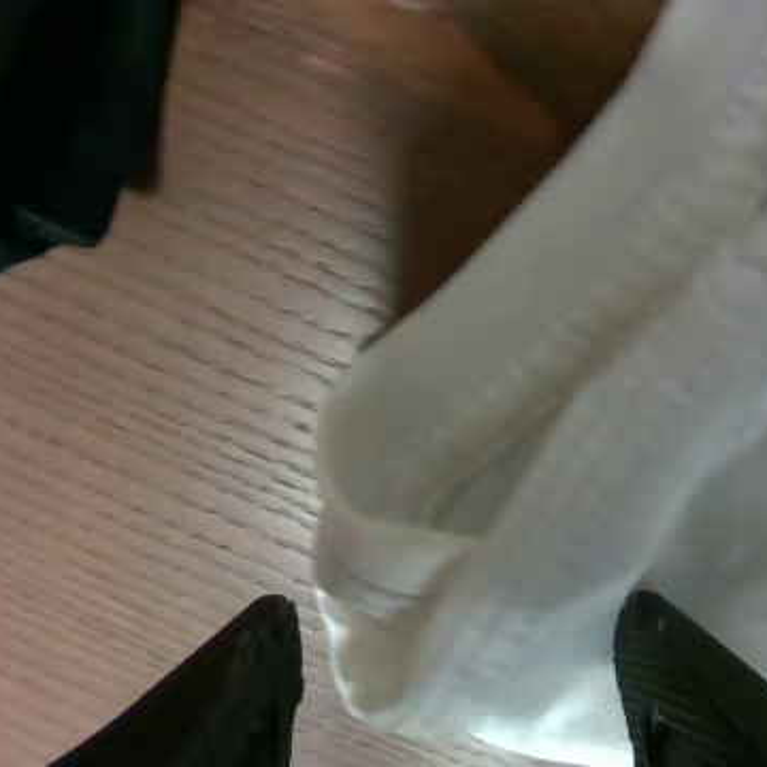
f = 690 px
Are you pointing at the white fabric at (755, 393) closely enough that the miss is under 1 inch?
No
Looking down the gripper's axis, how far ahead of the tips is the white fabric?
0.4 inches
